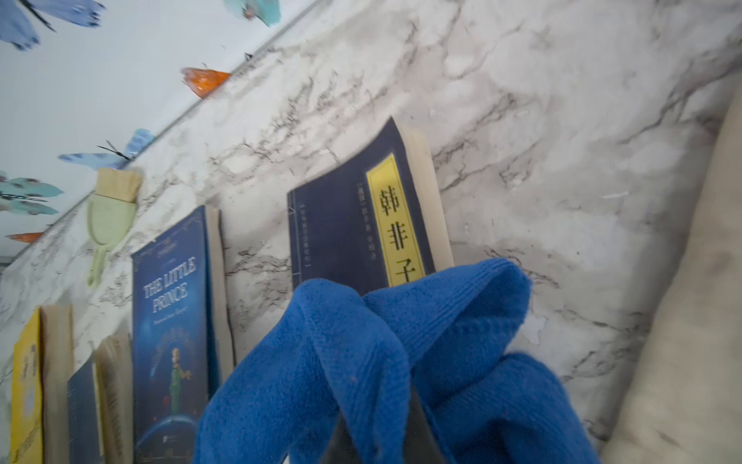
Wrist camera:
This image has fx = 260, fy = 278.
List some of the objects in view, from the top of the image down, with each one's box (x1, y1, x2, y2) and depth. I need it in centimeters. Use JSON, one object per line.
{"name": "dark blue book", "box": [288, 119, 453, 295], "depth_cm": 17.8}
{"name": "dark blue book", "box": [132, 206, 234, 463], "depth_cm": 24.5}
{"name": "dark blue book", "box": [67, 356, 105, 464], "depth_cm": 28.8}

